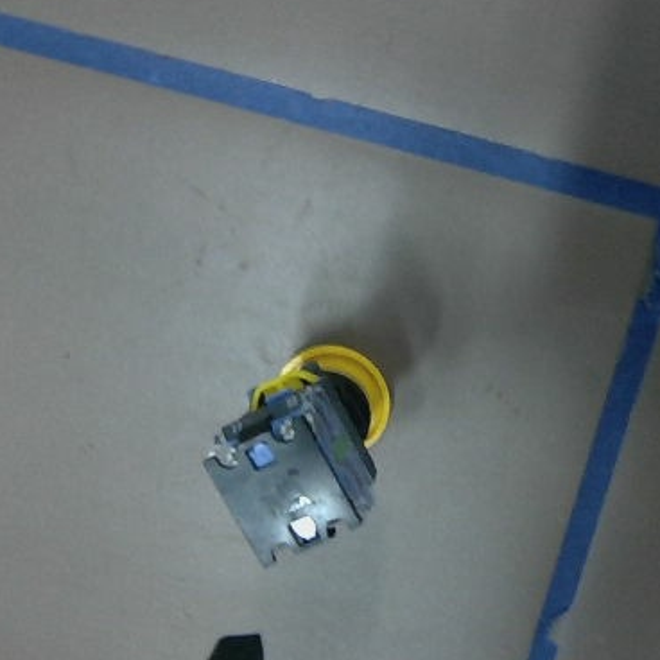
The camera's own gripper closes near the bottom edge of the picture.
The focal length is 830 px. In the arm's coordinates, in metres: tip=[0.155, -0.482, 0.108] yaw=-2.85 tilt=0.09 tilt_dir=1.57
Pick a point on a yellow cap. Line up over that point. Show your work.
Yellow cap: at (354, 364)
Spot straight below the gripper: (495, 443)
Offset right in the picture ≈ -0.046 m
Offset up in the picture ≈ 0.031 m
Picture right, in the arm's axes = (cos(yaw), sin(yaw)) = (cos(-2.85), sin(-2.85)) = (-0.958, -0.287)
Picture up, in the arm's axes = (-sin(yaw), cos(yaw)) = (0.287, -0.958)
Move = offset right · picture right + offset up · picture up = -0.046 · (-0.958, -0.287) + 0.031 · (0.287, -0.958) = (0.053, -0.016) m
New position = tip + move = (0.155, -0.482) + (0.053, -0.016) = (0.208, -0.498) m
Length of the move = √(0.053² + (-0.016)²) = 0.055 m
Already lined up (within 0.02 m)? 0.055 ≥ 0.02, so no
